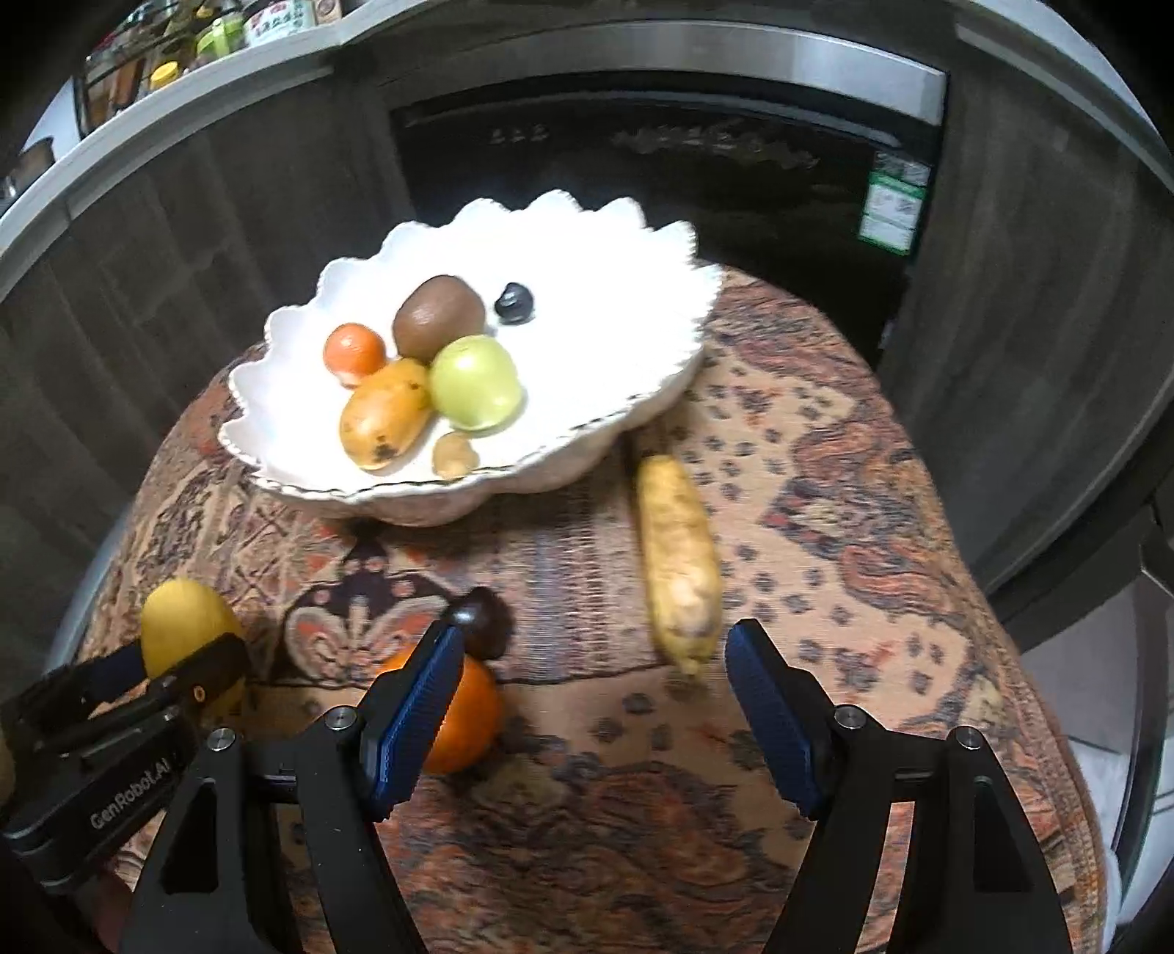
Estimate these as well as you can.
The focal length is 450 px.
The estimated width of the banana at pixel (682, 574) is 2.8 cm.
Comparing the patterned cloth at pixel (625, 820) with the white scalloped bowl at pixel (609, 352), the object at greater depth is the white scalloped bowl.
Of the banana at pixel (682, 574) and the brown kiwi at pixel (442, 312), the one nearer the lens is the banana.
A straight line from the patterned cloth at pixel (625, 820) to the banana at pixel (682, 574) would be 9.3 cm long.
